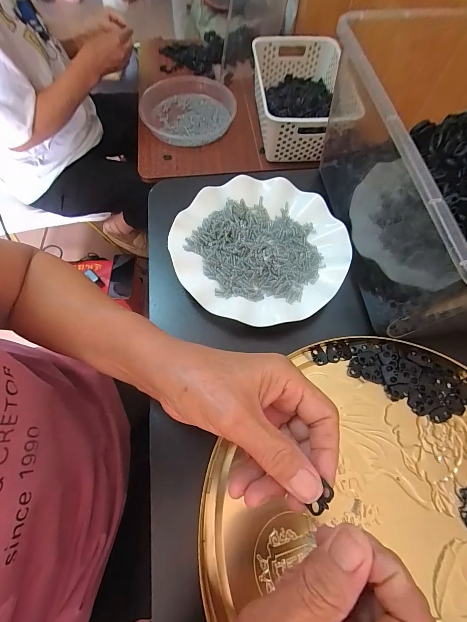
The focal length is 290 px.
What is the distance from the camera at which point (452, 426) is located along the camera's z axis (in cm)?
25.7

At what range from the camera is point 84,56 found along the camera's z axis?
676 millimetres

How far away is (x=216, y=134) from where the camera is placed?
70.5 centimetres

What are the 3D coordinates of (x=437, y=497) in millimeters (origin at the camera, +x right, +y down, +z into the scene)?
(166, 152, 234)

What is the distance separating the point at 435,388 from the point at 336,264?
0.489 feet

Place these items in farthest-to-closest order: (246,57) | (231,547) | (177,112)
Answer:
1. (246,57)
2. (177,112)
3. (231,547)

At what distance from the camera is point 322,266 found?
0.30 meters

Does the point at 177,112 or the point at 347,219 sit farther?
the point at 177,112

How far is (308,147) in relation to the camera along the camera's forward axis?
65.4 cm

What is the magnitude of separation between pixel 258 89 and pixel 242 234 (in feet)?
2.07

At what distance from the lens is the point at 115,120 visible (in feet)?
2.78

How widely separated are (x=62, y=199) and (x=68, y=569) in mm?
822

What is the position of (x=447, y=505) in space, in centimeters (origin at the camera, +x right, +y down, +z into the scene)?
(17.3, 15.7, 23.1)

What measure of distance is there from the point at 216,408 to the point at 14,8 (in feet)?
2.94

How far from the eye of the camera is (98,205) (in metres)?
0.83

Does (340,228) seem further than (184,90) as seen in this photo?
No

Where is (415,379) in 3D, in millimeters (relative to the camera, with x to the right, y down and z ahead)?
(171, 64, 268)

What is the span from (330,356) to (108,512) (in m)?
0.28

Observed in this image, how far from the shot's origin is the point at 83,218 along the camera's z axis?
33.28 inches

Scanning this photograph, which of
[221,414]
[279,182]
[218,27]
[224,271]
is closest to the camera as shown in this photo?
[221,414]

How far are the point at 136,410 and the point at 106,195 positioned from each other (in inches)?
27.11

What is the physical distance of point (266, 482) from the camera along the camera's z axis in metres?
0.18

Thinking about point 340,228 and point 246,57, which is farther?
point 246,57
